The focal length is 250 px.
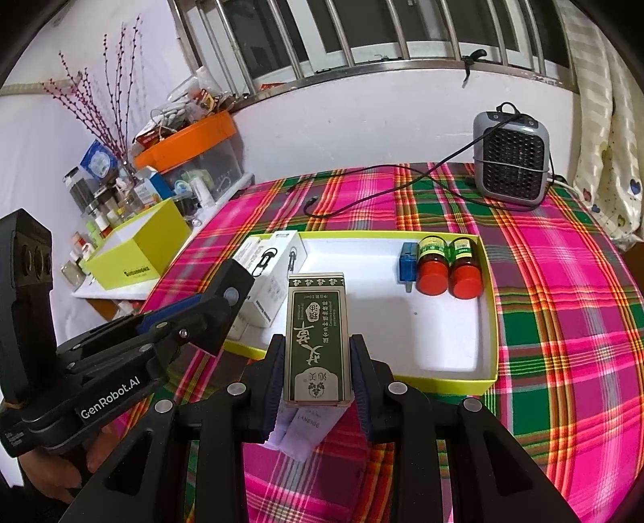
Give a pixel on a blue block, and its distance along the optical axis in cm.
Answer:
(407, 262), 20.6 cm

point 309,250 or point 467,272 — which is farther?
point 309,250

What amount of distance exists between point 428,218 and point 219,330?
0.28 meters

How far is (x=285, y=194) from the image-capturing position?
1.571 ft

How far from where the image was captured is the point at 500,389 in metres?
0.14

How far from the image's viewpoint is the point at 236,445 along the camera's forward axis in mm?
55

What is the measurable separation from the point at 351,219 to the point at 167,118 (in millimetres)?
513

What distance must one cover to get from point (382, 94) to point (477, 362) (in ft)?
2.02

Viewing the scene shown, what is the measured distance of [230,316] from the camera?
6.13 inches

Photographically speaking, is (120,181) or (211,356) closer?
(211,356)

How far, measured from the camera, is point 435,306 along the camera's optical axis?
0.21m

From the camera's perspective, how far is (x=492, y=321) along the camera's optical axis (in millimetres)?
155

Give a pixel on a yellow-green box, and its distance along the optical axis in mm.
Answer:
(137, 250), 354 mm

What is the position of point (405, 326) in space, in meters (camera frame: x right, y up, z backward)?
(0.074, -0.043, -0.203)

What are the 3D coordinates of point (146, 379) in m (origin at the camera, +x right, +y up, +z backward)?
(-0.071, -0.042, -0.076)

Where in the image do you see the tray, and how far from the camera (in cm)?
(362, 258), 27.6 cm

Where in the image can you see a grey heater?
(511,157)

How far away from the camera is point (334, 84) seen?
49.1 cm

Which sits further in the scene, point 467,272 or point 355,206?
point 355,206

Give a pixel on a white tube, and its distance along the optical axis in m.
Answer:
(302, 427), 0.150 m

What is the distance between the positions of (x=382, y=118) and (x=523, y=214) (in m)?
0.44

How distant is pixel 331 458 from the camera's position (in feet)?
0.47

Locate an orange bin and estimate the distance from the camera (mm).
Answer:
(189, 137), 451 mm
